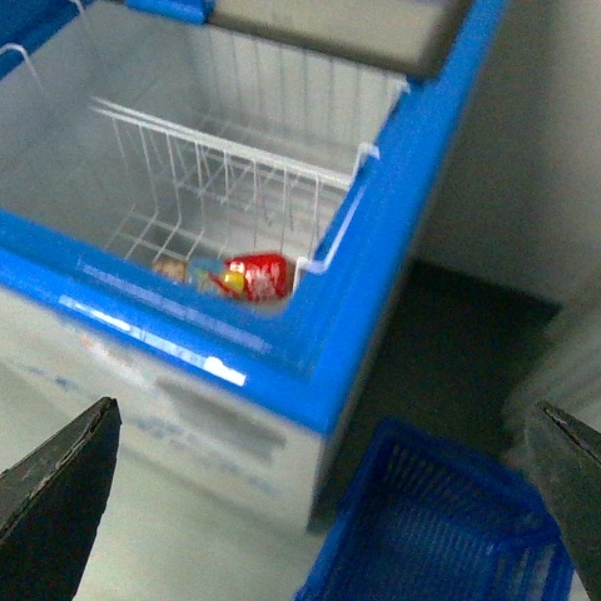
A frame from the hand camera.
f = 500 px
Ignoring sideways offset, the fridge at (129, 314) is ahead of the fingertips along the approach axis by 0.19m.
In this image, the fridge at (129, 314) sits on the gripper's left.
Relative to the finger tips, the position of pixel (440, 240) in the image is higher.
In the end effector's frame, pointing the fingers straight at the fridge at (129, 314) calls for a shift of 0.10m left and 0.09m down.
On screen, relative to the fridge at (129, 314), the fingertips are lower.
